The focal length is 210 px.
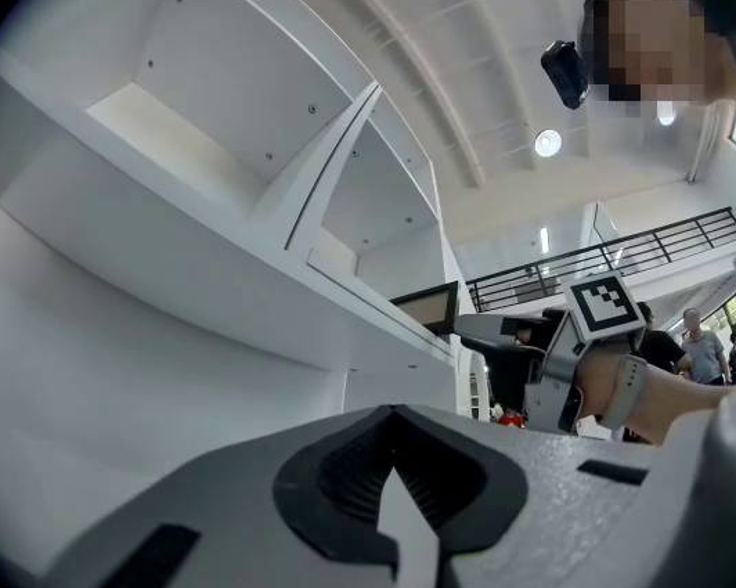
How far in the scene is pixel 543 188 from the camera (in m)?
3.68

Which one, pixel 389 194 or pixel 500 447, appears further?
pixel 389 194

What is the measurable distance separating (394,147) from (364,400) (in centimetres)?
69.4

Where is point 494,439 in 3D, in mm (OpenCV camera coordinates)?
(47, 56, 61)

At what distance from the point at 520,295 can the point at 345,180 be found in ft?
14.12

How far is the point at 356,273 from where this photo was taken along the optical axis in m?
0.56

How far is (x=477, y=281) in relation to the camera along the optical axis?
13.813 ft

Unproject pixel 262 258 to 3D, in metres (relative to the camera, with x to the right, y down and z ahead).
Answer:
(-0.059, -0.020, 0.111)

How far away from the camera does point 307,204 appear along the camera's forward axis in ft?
0.48

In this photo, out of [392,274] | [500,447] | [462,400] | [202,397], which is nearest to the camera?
[500,447]

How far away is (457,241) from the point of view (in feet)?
16.70

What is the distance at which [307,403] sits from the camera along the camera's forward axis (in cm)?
35.9

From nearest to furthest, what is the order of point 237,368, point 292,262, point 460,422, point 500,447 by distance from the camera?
point 500,447 < point 460,422 < point 292,262 < point 237,368

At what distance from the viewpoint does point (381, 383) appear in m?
0.37

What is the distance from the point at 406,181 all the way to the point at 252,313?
353 millimetres

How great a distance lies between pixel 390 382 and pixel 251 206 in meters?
0.42

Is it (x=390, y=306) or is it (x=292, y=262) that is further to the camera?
(x=390, y=306)

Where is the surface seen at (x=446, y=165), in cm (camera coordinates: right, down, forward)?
(174.7, -301.2, 423.7)

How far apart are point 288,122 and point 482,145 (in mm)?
5189

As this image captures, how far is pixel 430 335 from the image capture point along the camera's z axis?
0.26 meters

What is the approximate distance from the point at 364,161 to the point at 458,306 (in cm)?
30.2

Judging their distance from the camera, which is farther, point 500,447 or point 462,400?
point 462,400

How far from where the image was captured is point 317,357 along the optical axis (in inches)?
12.51
